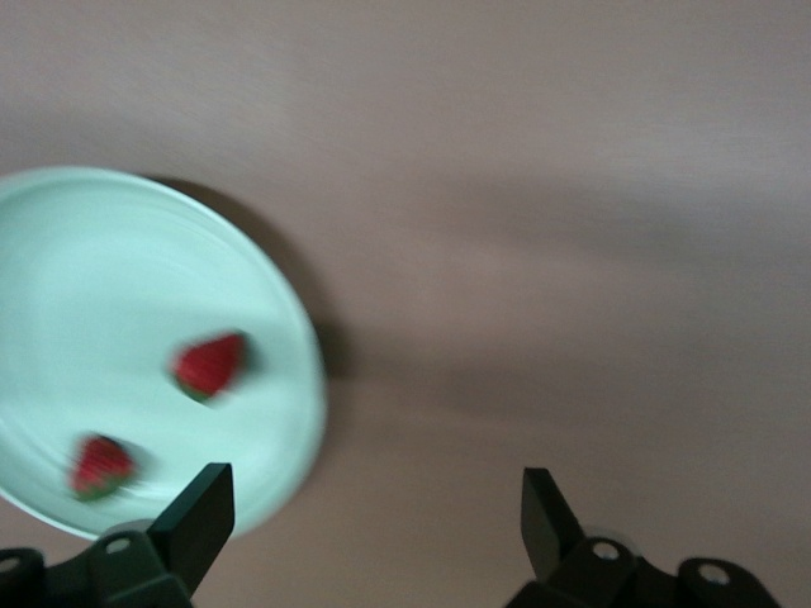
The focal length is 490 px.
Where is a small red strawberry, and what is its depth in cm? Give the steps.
Pixel: (105, 465)
Endpoints: (81, 449), (115, 491)
Size in pixels = √((115 - 81)² + (491 - 449)²) = 54 px
Real size ≈ 2.9 cm
Distance from the camera = focal length × real size / size in pixels = 490 × 2.9 / 54 = 26.3 cm
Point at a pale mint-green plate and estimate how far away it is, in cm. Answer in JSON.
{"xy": [122, 271], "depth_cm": 24.6}
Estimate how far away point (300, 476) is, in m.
0.281
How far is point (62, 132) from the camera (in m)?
0.230
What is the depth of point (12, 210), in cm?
22.7
